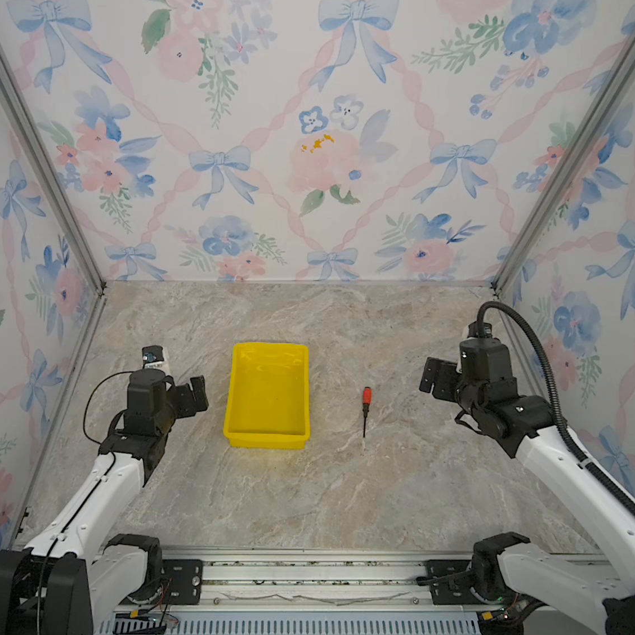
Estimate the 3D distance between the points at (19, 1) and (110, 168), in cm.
32.4
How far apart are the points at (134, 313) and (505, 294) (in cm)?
107.2
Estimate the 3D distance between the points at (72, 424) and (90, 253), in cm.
48.1
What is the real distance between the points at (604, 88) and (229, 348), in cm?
97.3
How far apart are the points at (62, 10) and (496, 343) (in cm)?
92.8
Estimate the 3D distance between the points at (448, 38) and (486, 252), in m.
0.573
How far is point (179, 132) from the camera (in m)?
0.927
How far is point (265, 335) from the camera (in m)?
1.105
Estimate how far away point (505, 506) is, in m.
0.842
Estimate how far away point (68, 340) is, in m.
1.110
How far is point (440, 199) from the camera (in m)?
1.050
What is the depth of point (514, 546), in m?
0.649
